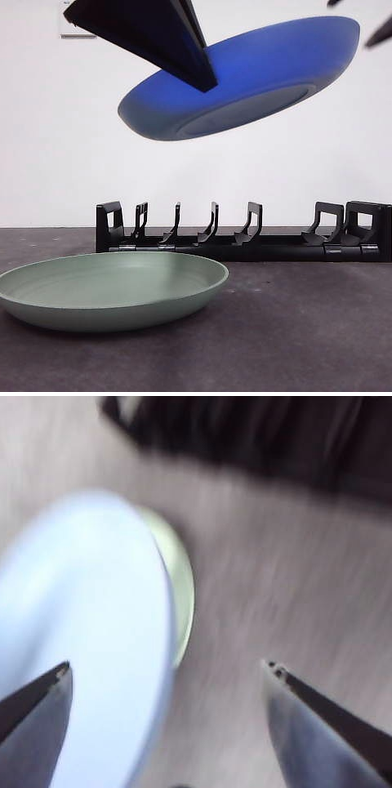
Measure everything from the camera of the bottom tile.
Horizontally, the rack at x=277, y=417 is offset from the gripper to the right.
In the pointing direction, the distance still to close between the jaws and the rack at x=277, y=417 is 30.7 centimetres.
